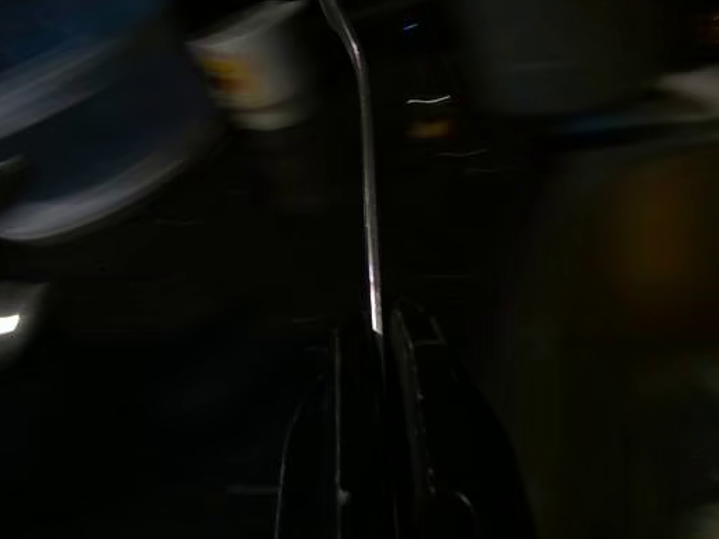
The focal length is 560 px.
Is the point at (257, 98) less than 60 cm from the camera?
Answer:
yes
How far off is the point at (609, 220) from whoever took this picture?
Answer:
31.9 cm
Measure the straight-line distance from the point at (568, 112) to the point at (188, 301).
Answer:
23.8 cm
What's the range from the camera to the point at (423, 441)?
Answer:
7.1 cm
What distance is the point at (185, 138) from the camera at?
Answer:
46.9 cm
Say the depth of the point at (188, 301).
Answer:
30.1 cm
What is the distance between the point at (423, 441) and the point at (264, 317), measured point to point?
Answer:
20.1 cm
